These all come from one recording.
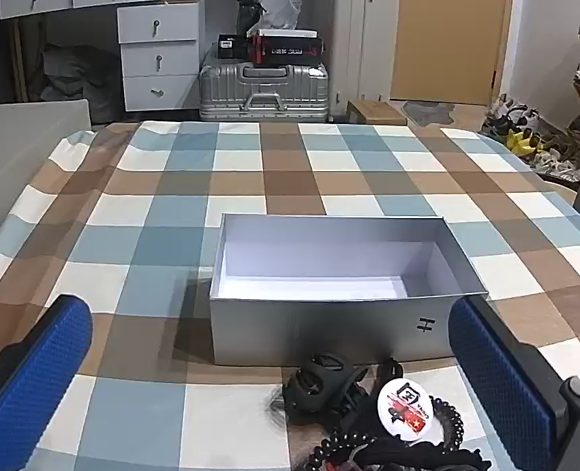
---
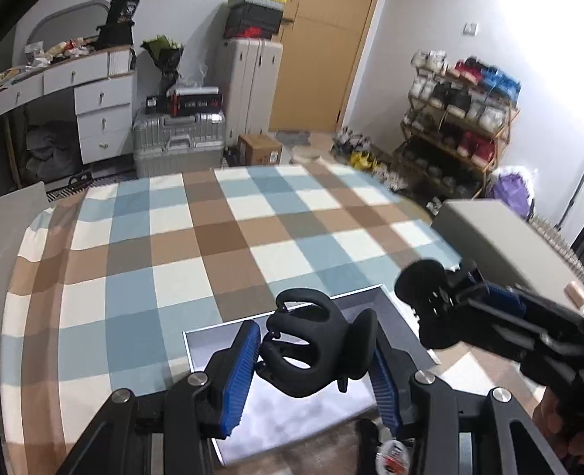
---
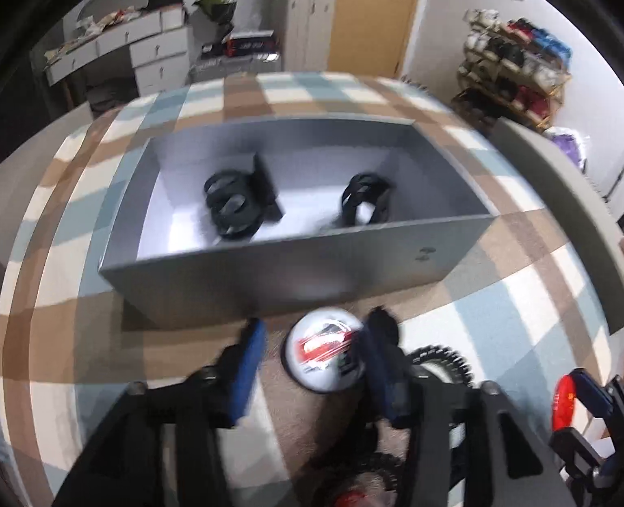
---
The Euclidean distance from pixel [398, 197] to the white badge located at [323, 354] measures 0.136 meters.
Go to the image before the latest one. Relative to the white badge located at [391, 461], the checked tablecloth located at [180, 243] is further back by 0.185 meters.
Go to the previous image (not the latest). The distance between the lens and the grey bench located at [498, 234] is 0.428 meters.
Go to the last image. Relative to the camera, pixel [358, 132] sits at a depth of 0.156 meters.
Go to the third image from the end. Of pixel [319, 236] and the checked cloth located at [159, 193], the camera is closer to pixel [319, 236].
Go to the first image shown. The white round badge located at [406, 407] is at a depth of 0.241 meters.
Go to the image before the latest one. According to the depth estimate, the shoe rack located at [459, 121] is 1.245 meters from the camera.
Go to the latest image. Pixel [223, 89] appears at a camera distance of 0.336 meters.
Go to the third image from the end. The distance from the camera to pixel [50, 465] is 0.197 meters.
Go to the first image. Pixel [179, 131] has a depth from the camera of 0.627 meters.
